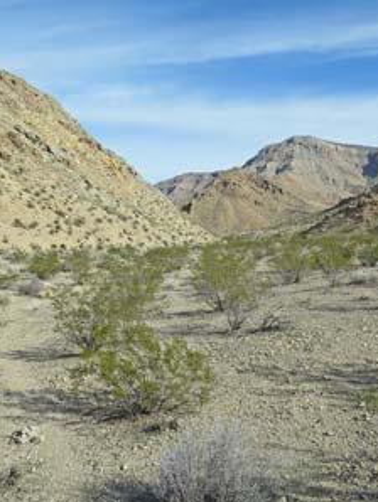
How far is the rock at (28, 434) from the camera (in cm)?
686.7
